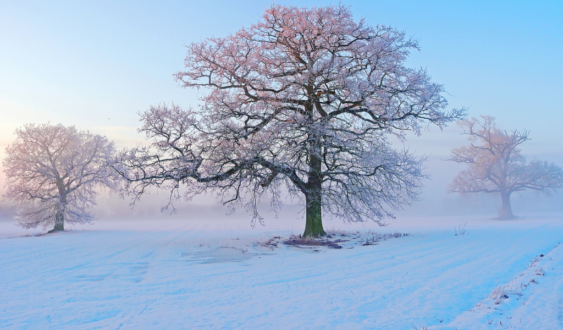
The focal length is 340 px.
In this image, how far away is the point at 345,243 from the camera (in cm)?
1421

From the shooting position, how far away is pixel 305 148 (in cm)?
1366

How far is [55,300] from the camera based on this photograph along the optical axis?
241 inches

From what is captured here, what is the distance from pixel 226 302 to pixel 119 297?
2.10 meters

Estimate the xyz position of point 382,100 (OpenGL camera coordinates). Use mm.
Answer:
(4405, 2820, -14805)

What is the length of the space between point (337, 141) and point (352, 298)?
8366 mm

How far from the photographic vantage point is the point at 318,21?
47.1 feet

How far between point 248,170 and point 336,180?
3.86 m

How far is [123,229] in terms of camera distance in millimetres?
31062

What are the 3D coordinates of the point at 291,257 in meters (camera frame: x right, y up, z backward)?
(0.33, -3.01, -11.00)

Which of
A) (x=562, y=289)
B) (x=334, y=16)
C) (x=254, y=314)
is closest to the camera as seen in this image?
(x=254, y=314)

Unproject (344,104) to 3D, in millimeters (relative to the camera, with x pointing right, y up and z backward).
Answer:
(2875, 2774, -15484)

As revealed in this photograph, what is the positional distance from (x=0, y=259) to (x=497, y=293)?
14649mm

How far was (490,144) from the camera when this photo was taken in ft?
128

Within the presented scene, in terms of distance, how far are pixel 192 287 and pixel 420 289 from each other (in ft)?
14.7

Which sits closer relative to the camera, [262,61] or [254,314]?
[254,314]

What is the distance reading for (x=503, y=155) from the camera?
39.0 metres

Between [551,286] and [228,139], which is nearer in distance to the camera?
[551,286]

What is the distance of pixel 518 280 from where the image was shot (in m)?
6.73

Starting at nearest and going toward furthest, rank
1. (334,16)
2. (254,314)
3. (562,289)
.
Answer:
(254,314) < (562,289) < (334,16)

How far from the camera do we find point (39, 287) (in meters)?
7.31

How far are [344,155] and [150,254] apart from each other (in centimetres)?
883

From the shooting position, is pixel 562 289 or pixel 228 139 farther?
pixel 228 139
